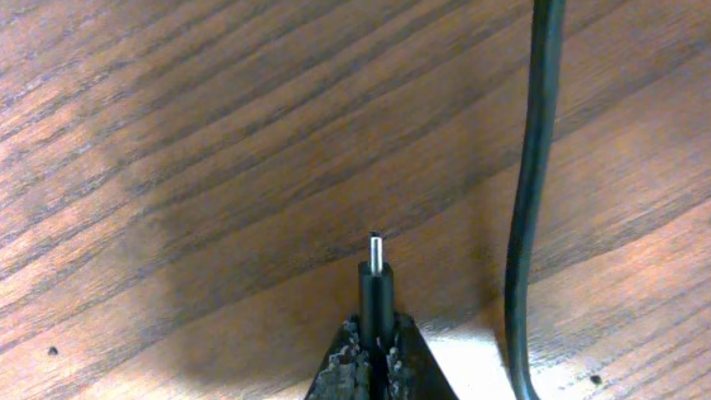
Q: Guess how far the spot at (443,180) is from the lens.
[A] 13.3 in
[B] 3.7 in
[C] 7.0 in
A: B
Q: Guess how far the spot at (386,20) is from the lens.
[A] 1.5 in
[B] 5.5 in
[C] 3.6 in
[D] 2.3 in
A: C
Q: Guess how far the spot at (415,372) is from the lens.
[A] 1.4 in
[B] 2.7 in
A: B
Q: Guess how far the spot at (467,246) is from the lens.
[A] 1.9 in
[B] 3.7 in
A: B
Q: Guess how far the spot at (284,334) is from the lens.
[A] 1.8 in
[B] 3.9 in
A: B
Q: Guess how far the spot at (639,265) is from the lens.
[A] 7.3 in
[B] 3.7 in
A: B
